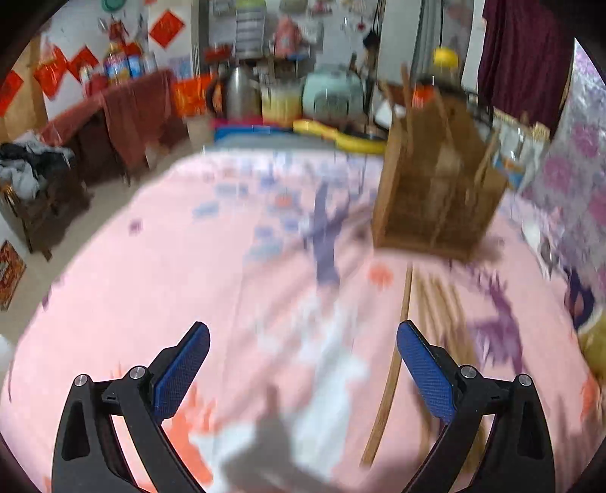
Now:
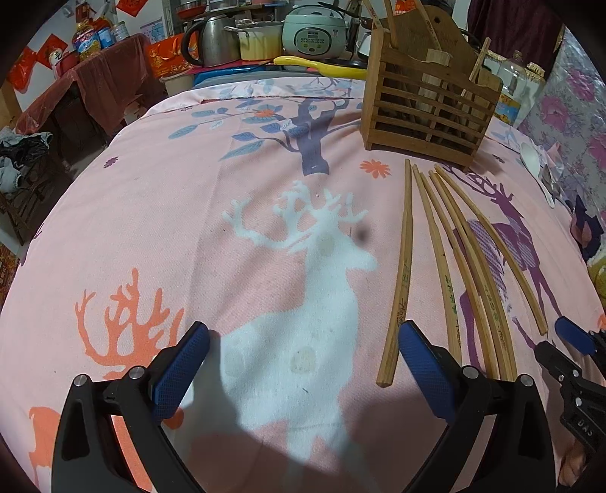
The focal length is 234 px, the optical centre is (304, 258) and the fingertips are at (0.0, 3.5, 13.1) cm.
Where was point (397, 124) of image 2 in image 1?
[405, 229]
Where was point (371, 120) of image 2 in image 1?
[382, 226]
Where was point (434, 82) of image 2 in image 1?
[443, 187]
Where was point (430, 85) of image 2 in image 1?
[438, 190]
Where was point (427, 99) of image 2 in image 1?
[434, 204]
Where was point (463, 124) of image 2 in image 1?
[466, 224]
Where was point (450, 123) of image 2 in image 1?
[454, 224]
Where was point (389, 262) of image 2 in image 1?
[380, 372]
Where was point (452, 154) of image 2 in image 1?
[453, 250]
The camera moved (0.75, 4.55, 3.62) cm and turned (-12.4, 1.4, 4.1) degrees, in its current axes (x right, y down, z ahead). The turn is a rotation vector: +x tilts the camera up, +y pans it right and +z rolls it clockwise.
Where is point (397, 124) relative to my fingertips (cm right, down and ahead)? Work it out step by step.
Match in image 1: (405, 229)
Lens distortion: too large to triangulate
Depth by eye ≈ 19.9 cm
Right of the camera ≈ 9.6 cm
Down from the camera ≈ -13.8 cm
From the fingertips = (right, down, depth) - fingertips = (9.6, -13.8, 19.9) - (0.0, 3.5, 13.1) = (9.6, -17.3, 6.8) cm
Would the fingertips close on that exact spot? no
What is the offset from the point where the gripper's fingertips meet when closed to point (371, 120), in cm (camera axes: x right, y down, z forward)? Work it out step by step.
Match in image 1: (382, 226)
Lens distortion: too large to triangulate
Depth by eye ≈ 20.1 cm
Right of the camera ≈ 6.9 cm
Down from the camera ≈ -14.1 cm
From the fingertips = (right, down, depth) - fingertips = (6.9, -14.1, 20.1) - (0.0, 3.5, 13.1) = (6.9, -17.6, 7.0) cm
Would the fingertips close on that exact spot? no
